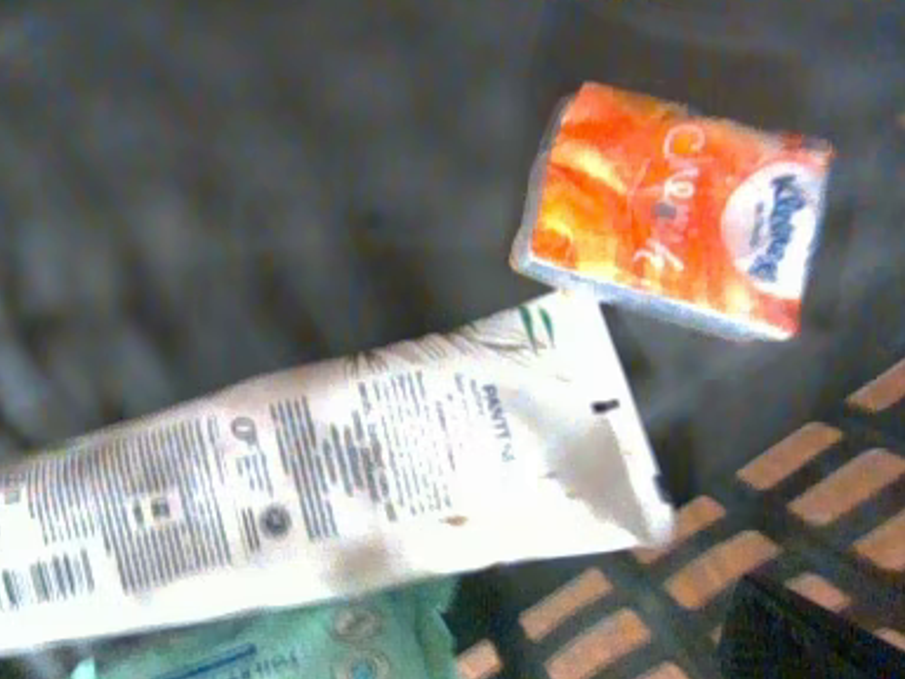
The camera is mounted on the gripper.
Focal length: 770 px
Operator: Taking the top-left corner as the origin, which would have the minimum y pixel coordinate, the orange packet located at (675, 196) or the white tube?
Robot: the orange packet
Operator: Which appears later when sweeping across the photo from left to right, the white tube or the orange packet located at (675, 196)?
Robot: the orange packet
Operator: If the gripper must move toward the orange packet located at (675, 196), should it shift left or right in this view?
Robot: right
